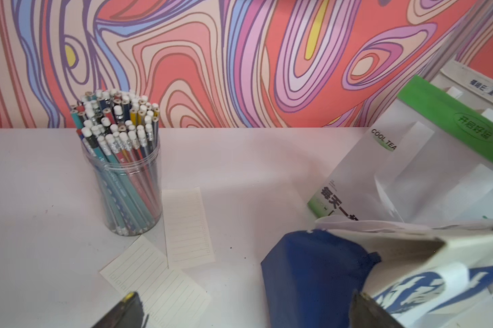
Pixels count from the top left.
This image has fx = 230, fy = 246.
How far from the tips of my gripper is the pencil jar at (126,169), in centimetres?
approximately 21.0 cm
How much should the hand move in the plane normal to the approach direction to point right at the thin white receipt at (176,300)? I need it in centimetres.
left 9.2 cm, down 19.3 cm
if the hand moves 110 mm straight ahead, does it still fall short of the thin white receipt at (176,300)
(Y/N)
Y
